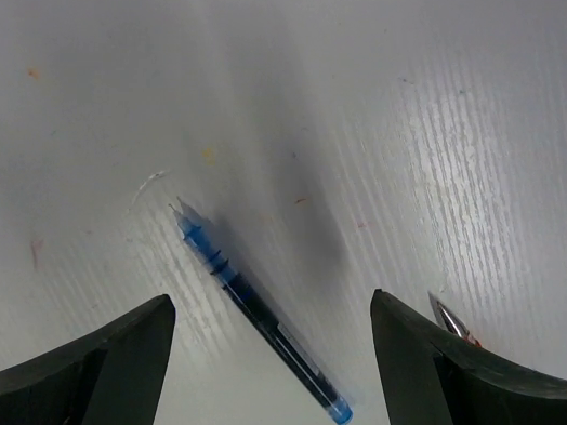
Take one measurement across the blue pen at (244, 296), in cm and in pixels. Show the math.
Actual size ≈ 12.4 cm
Edge pixels: (171, 207), (348, 422)
Size in pixels = √((348 - 171)² + (422 - 207)²) = 278 px
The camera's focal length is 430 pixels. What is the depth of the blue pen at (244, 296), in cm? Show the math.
Depth = focal length · actual size / size in pixels = 430 · 12.4 / 278 = 19.2 cm
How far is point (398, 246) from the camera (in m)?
0.173
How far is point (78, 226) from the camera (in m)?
0.176
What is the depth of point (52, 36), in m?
0.151
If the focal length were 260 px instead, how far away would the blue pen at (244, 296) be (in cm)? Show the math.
Depth = focal length · actual size / size in pixels = 260 · 12.4 / 278 = 11.6 cm
